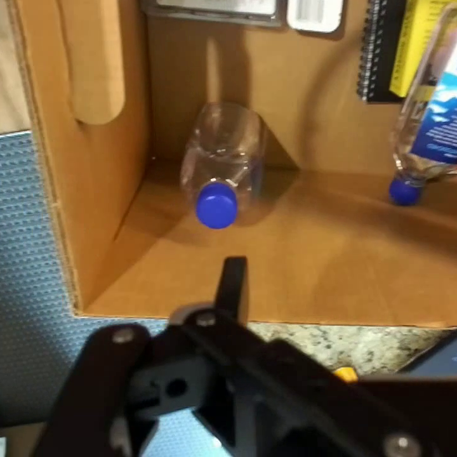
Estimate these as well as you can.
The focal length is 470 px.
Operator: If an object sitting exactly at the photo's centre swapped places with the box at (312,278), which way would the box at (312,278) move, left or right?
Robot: Left
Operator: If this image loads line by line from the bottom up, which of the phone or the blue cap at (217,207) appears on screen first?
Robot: The phone
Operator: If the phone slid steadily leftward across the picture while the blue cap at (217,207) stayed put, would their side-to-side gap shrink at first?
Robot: Yes
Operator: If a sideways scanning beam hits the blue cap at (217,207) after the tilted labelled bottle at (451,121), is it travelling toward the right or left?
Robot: Left
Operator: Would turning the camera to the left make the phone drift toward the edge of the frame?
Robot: Yes
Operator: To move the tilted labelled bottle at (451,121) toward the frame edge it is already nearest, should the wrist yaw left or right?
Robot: Left
